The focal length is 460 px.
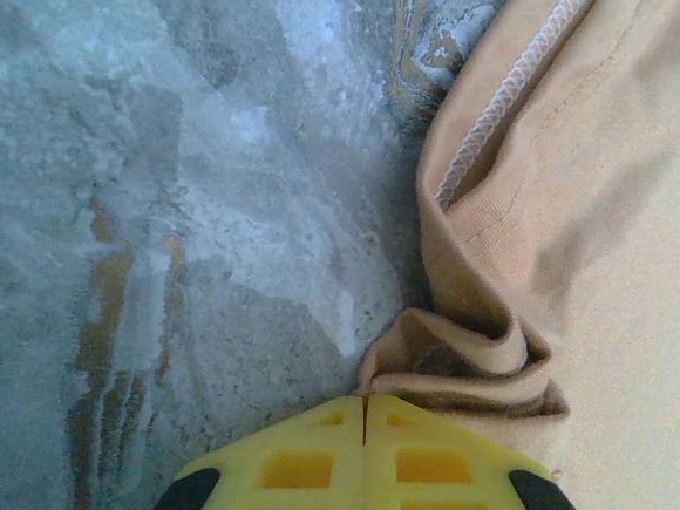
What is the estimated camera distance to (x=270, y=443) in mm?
71

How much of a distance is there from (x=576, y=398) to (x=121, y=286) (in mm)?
119

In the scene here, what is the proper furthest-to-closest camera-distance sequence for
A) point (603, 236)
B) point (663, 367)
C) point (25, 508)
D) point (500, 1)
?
point (663, 367) > point (603, 236) > point (500, 1) > point (25, 508)

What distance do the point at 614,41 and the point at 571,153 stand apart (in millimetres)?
30

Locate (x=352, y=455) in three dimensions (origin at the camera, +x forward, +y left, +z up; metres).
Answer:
(0.067, -0.002, -0.029)

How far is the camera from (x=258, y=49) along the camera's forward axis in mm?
73

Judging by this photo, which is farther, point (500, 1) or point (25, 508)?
point (500, 1)

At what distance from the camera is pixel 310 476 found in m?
0.07

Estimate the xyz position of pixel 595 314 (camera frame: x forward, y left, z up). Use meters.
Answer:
(0.123, -0.070, -0.016)

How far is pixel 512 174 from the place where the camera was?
3.83 inches

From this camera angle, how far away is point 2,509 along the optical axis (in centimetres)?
6.8

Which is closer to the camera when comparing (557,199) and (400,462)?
(400,462)

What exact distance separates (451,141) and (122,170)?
6.0cm

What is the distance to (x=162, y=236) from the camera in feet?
0.23

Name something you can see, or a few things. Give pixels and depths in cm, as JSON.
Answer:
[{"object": "hem", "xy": [469, 357], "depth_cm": 9.1}]

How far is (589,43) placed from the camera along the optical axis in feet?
0.34

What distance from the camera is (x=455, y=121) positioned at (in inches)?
3.57

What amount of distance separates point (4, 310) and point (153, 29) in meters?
0.04
